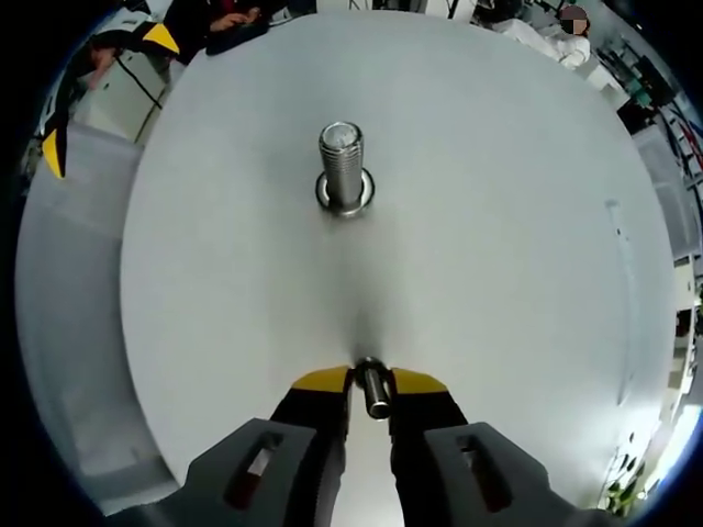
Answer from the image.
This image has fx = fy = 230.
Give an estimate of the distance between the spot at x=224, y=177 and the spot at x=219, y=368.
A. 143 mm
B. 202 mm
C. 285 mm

A

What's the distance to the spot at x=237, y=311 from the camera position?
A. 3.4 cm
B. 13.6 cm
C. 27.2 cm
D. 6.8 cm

B

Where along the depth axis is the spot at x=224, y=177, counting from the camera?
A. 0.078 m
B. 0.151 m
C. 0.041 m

B

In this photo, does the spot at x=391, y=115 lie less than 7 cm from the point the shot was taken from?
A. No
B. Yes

A

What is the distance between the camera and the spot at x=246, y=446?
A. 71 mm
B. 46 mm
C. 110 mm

B

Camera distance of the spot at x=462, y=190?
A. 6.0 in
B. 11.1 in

A

